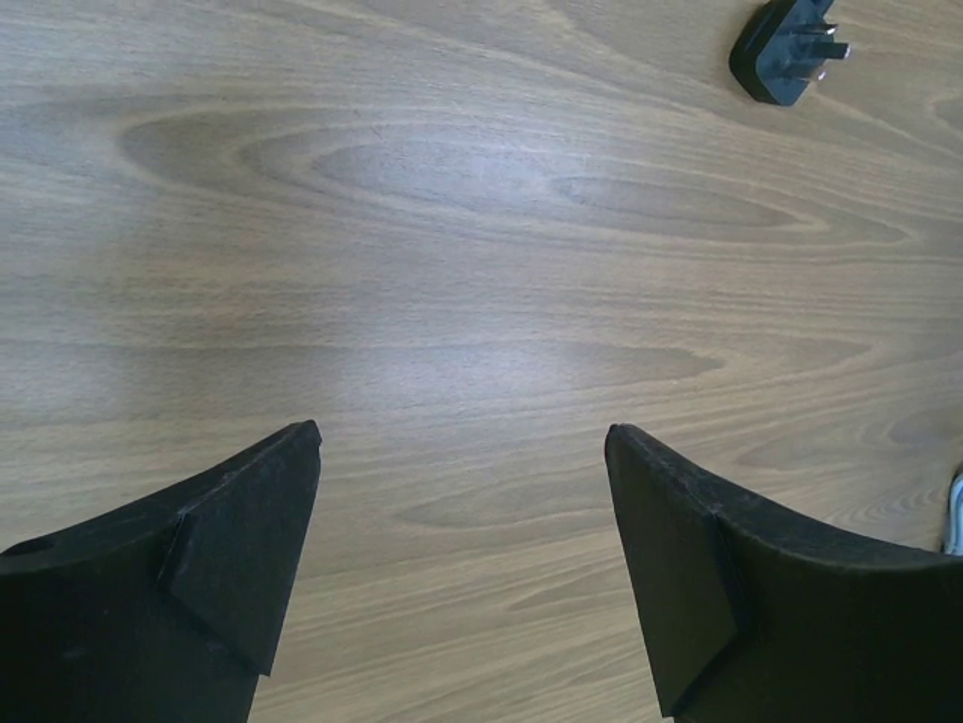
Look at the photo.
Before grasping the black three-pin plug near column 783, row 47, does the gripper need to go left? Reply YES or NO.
NO
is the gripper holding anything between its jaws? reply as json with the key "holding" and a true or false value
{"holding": false}
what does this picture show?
a wood-grain surface seen from above, with a black plug near the top right and two dark gripper jaws at the bottom.
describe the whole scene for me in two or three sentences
the camera looks down at a mostly bare brown wood-grain surface, with two black gripper jaws spread open along the bottom. a black plug with its metal pins showing sits near the top right corner. a sliver of something pale is just visible at the right edge, cut off by the frame.
